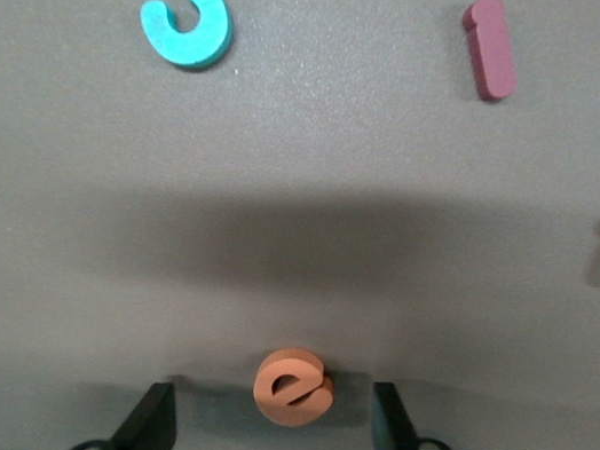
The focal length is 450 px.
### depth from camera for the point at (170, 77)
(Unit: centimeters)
The camera is 13.6 centimeters from the point at (170, 77).

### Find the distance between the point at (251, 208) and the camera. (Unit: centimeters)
The point at (251, 208) sits about 14.3 centimeters away.

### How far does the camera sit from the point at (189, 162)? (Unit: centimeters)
Roughly 14.1 centimeters.

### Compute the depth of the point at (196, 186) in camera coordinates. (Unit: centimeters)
It's 14.2 centimeters away.

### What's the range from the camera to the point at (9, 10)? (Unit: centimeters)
That's 13.3 centimeters.

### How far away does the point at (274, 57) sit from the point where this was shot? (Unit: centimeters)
Roughly 13.4 centimeters.

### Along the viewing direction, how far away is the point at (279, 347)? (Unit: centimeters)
It's about 15.2 centimeters away.

